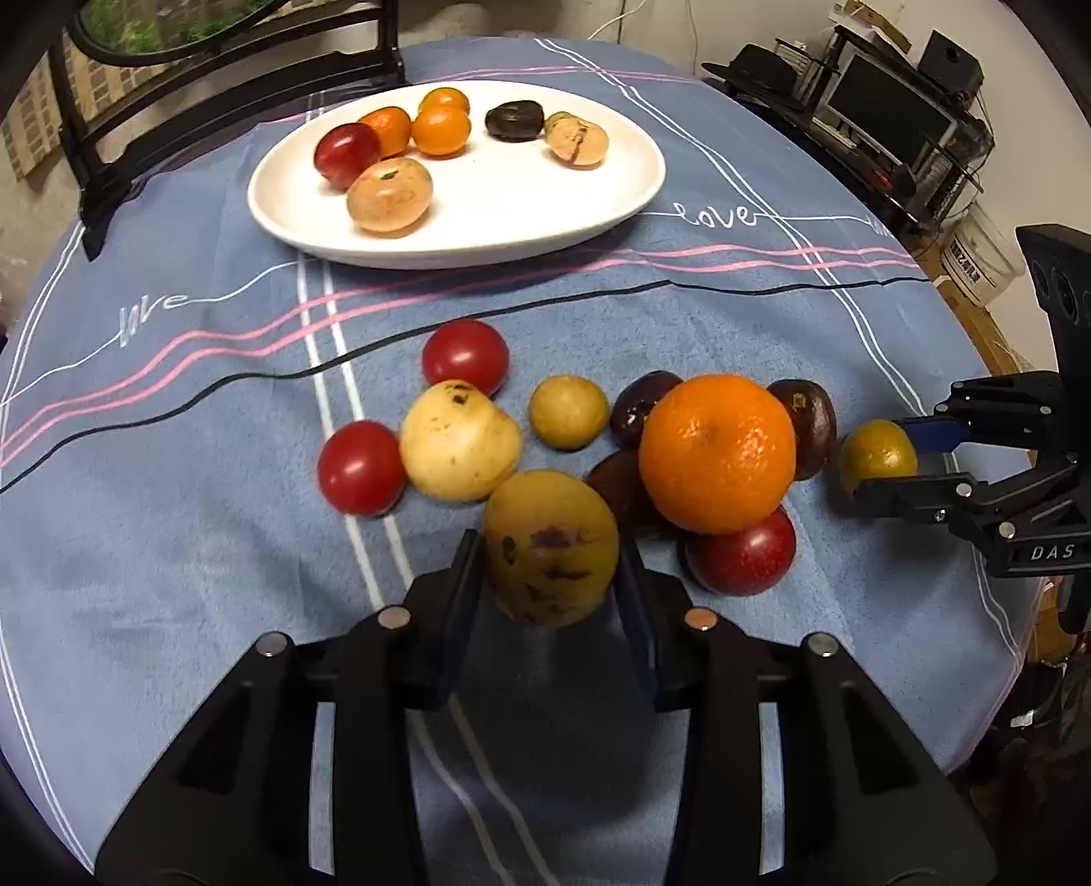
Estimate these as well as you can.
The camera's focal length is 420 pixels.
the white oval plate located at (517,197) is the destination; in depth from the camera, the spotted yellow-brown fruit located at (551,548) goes farther
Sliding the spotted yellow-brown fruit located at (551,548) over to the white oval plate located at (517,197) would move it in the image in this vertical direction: up.
